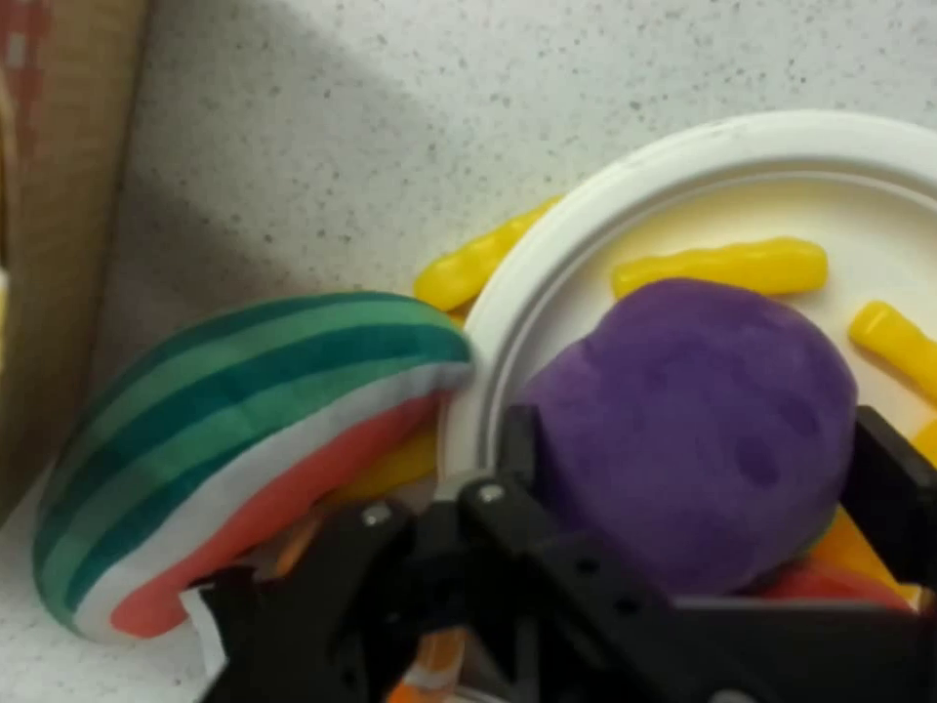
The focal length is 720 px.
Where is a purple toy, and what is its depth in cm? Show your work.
Position in the image: (696, 401)
Edges: (600, 322), (799, 549)
Size in the image = √((799 − 600)² + (549 − 322)²) = 302 px
True size ≈ 6.2 cm
Depth = focal length × true size / size in the image = 720 × 6.2 / 302 = 14.8 cm
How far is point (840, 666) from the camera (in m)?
0.086
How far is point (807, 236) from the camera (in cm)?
18.1
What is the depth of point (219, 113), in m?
0.186
